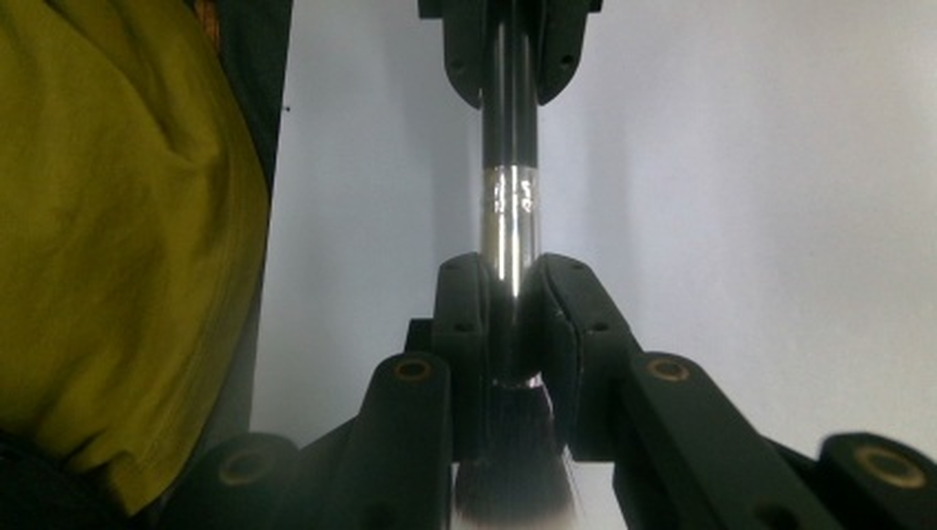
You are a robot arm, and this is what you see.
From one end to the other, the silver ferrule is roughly 2.2 centimeters.
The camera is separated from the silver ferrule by 8.4 centimeters.
